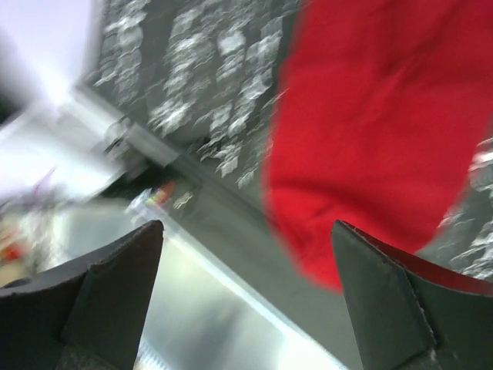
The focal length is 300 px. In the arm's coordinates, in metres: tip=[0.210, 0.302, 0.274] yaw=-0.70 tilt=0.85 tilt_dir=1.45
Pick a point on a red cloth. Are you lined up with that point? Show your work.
Red cloth: at (386, 105)
Spot straight below the gripper: (360, 169)
Error right in the image ~ 0.024 m
Error up in the image ~ 0.074 m
Image right, in the arm's axes = (cos(yaw), sin(yaw)) = (cos(-0.70), sin(-0.70)) = (0.765, -0.644)
Image up, in the arm's axes = (-sin(yaw), cos(yaw)) = (0.644, 0.765)
Move = error right * image right + error up * image up = 0.024 * (0.765, -0.644) + 0.074 * (0.644, 0.765) = (0.066, 0.041) m
Target = tip + move = (0.210, 0.302) + (0.066, 0.041) = (0.276, 0.343) m
Distance to move = sqrt(0.066**2 + 0.041**2) = 0.078 m
Lined up (within 0.02 m)? 0.078 >= 0.02, so no
